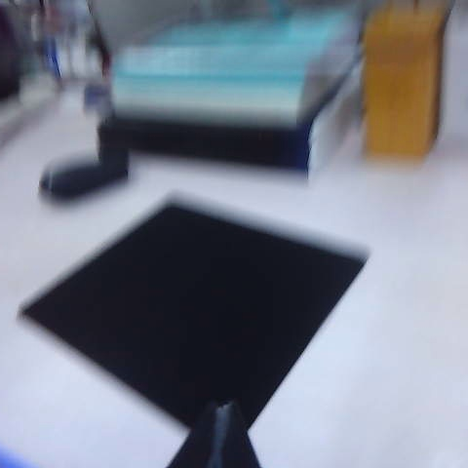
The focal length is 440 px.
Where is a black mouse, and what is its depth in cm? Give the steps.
Position in the image: (65, 182)
Edge pixels: (80, 160), (86, 193)
Size in the image = √((86 - 80)² + (193 - 160)²) = 34 px
Real size ≈ 3.9 cm
Distance = focal length × real size / size in the image = 440 × 3.9 / 34 = 50.5 cm
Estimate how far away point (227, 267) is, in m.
0.358
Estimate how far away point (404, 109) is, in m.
0.410
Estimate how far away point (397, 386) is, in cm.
25.5
